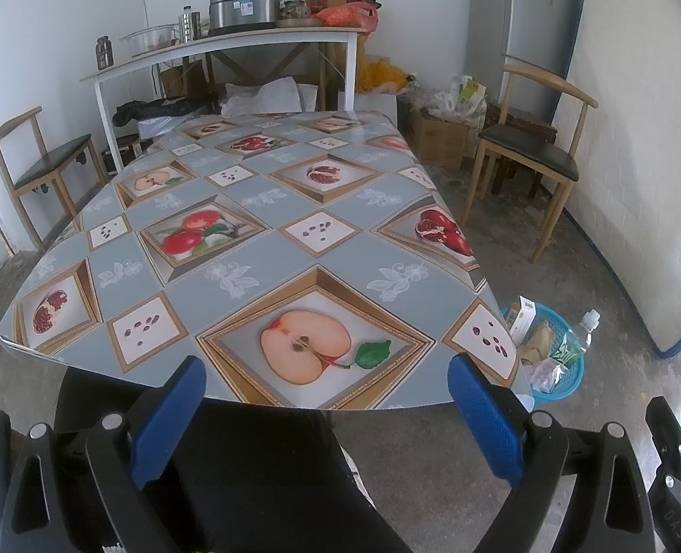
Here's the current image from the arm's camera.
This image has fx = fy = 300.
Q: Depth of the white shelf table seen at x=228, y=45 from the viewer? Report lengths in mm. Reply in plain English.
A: The white shelf table seen at x=228, y=45 has a depth from the camera of 781mm.
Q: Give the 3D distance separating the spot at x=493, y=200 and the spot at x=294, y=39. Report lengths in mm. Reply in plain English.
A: The spot at x=294, y=39 lies at a distance from the spot at x=493, y=200 of about 1176mm.
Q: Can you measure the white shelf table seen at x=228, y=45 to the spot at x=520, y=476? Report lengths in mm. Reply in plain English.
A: The Euclidean distance from the white shelf table seen at x=228, y=45 to the spot at x=520, y=476 measures 1207mm.
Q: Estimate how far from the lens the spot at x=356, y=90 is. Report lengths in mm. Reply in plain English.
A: The spot at x=356, y=90 sits 1611mm from the camera.
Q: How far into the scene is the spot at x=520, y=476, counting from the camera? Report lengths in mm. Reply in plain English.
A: The distance between the camera and the spot at x=520, y=476 comes out to 54mm.
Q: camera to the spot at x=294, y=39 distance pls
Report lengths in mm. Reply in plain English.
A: Looking through the camera, the spot at x=294, y=39 is about 790mm away.
